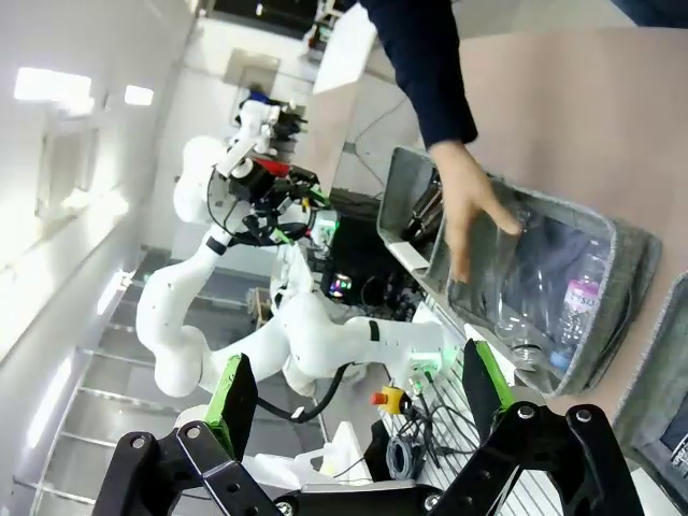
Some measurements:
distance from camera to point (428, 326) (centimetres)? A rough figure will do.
It's 99 centimetres away.
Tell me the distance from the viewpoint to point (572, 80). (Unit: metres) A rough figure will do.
I'd say 0.52 metres.
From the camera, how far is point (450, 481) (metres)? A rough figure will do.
0.82 metres.
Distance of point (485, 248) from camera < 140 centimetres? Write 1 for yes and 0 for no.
1
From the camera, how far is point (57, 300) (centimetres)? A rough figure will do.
That's 255 centimetres.
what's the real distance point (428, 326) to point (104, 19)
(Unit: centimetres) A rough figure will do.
About 321 centimetres, straight-line.
